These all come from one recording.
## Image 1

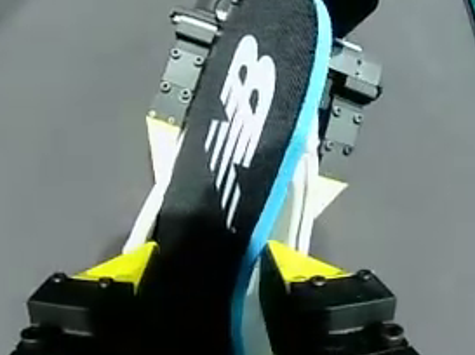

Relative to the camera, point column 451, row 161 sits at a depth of 27.6 cm.
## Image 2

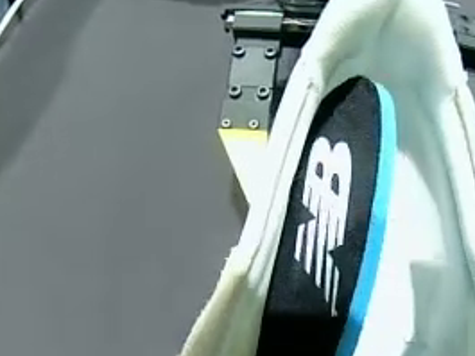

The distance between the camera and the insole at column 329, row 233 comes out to 10.6 cm.
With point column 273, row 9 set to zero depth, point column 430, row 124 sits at -5.6 cm.
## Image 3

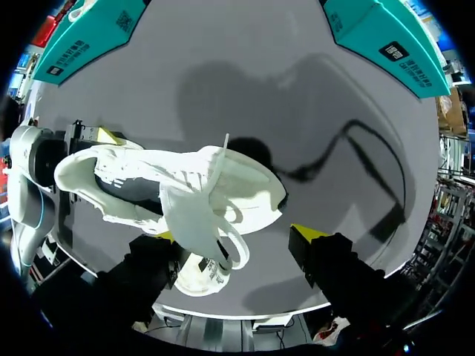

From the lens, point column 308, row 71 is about 18.8 cm away.
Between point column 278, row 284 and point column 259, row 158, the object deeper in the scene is point column 278, row 284.
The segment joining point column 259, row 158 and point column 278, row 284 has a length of 24.8 cm.
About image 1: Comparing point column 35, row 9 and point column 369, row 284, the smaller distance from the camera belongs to point column 369, row 284.
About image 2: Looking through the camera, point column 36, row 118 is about 28.0 cm away.
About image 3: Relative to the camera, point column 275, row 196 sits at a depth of 16.1 cm.
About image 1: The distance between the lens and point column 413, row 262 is 25.0 cm.
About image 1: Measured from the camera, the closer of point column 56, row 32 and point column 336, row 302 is point column 336, row 302.
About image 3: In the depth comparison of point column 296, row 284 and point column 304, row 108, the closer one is point column 304, row 108.
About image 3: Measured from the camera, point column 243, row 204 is 15.7 cm away.
